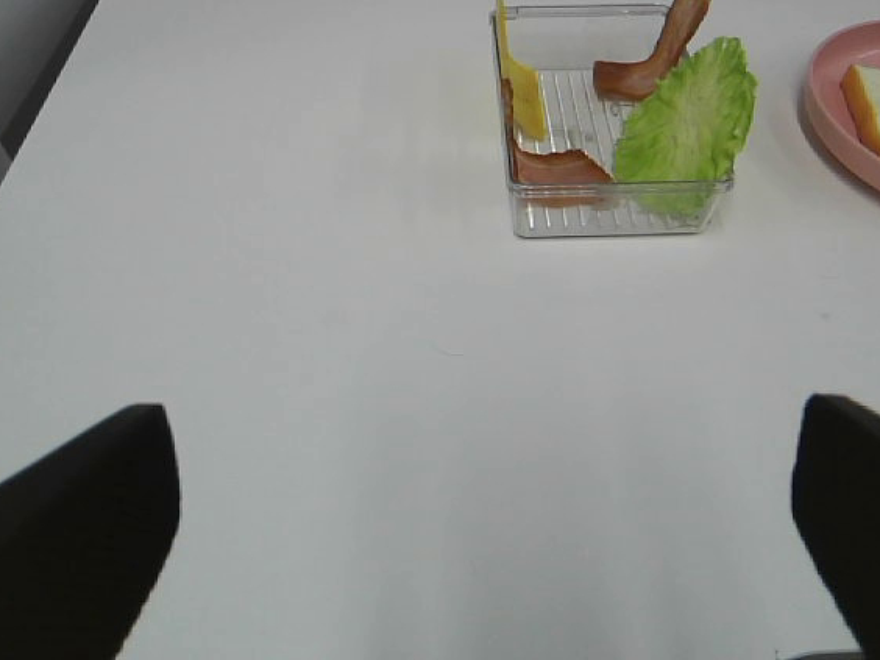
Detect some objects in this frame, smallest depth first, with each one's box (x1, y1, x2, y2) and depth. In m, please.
green lettuce leaf: [613, 37, 757, 181]; 0.491 m
brown bacon slice: [502, 80, 615, 206]; 0.513 m
clear plastic basket: [490, 5, 733, 237]; 0.580 m

